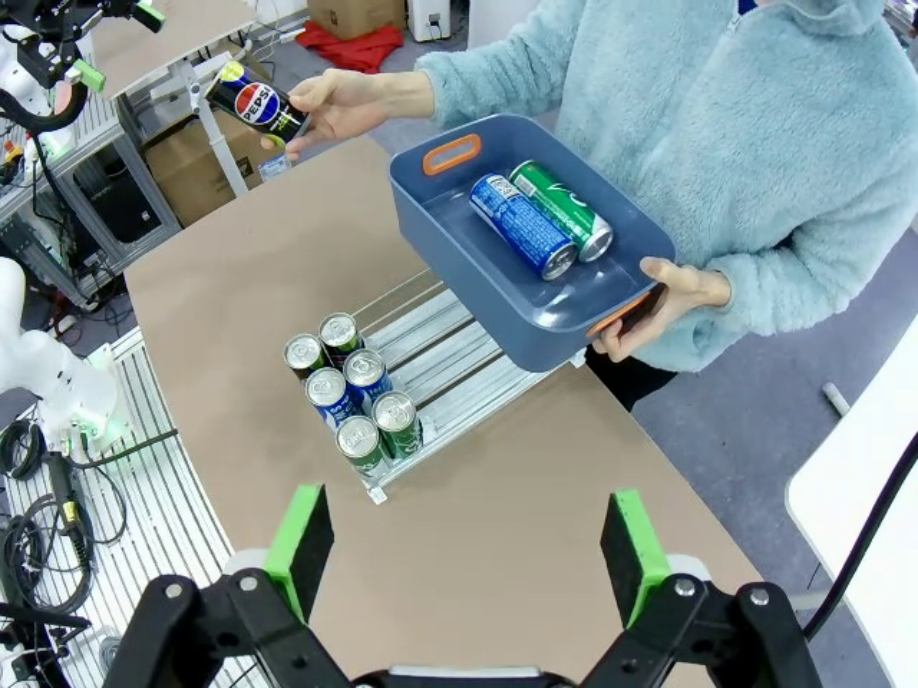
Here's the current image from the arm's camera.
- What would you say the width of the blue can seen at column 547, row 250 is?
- about 0.048 meters
